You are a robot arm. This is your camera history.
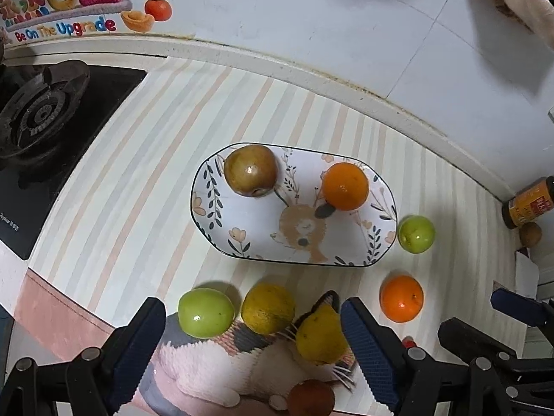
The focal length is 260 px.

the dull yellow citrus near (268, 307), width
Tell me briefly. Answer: roughly 5.5 cm
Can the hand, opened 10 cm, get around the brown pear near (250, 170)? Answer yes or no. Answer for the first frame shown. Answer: yes
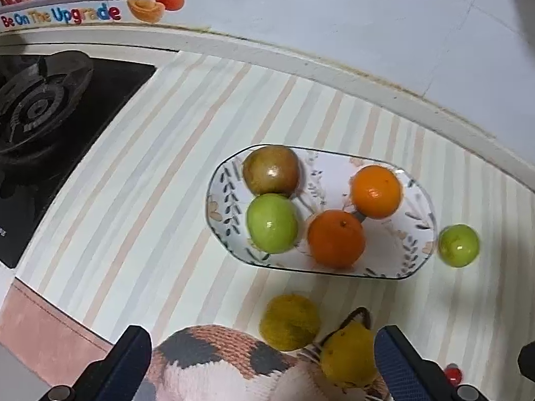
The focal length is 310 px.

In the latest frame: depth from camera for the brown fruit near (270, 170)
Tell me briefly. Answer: The camera is 31.9 cm from the brown fruit near (270, 170).
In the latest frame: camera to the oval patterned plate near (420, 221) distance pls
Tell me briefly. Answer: It's about 35.9 cm away.
